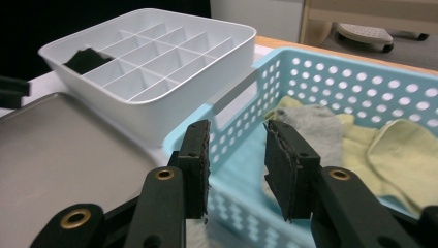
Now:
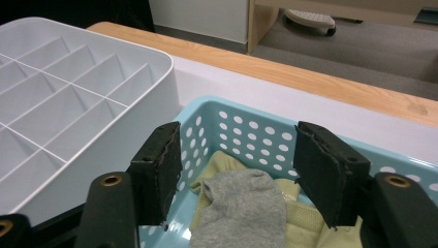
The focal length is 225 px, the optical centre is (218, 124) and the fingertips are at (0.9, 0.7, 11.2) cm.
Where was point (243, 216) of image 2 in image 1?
[308, 127]
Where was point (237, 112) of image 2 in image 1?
[308, 56]
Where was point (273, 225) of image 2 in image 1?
[333, 135]
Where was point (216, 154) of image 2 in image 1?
[284, 98]
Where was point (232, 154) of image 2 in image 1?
[298, 98]
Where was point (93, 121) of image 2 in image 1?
[194, 66]
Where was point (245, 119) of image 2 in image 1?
[314, 62]
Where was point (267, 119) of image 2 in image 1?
[332, 60]
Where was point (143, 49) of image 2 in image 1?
[231, 25]
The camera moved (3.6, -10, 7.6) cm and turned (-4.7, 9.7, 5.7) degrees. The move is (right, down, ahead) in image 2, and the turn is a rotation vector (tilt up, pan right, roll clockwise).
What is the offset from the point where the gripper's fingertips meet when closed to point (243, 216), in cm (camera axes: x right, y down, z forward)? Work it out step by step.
In image 1: (308, 127)
Lens distortion: small
Without the rotation = (308, 127) rotated by (4.7, -9.7, -5.7) degrees = (265, 102)
Disparity in y = 102 − 216 = -114 px
Pixels from centre = 102 − 124 = -22 px
Depth = (focal length × move down − pixels from centre × move ahead) / disparity = (225 × (-10) − (-22) × 7.6) / (-114) = (-2250 − (-167.2)) / (-114) = -2082.8 / (-114) = 18.3 cm
Right of the camera = (x − centre x) × depth / focal length = (243 − 218) × 18.3 / 225 = 2.0 cm
Down from the camera = (y − centre y) × depth / focal length = (216 − 124) × 18.3 / 225 = 7.5 cm
From the fingertips = (right, down, depth) − fingertips = (2.0, 7.5, 18.3) − (0.9, 0.7, 11.2) = (1.1, 6.8, 7.1) cm
If I closed now, would that point be between the fingertips? no
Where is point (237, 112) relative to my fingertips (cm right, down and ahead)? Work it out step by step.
In image 1: (308, 56)
Lens distortion: small
Without the rotation = (308, 56) rotated by (4.7, -9.7, -5.7) degrees = (260, 33)
Disparity in y = 33 − 112 = -79 px
Pixels from centre = 33 − 124 = -91 px
Depth = (focal length × move down − pixels from centre × move ahead) / disparity = (225 × (-10) − (-91) × 7.6) / (-79) = (-2250 − (-691.6)) / (-79) = -1558.4 / (-79) = 19.7 cm
Right of the camera = (x − centre x) × depth / focal length = (237 − 218) × 19.7 / 225 = 1.7 cm
Down from the camera = (y − centre y) × depth / focal length = (112 − 124) × 19.7 / 225 = -1.1 cm
From the fingertips = (right, down, depth) − fingertips = (1.7, -1.1, 19.7) − (0.9, 0.7, 11.2) = (0.8, -1.8, 8.5) cm
If I closed now, would that point be between the fingertips? no
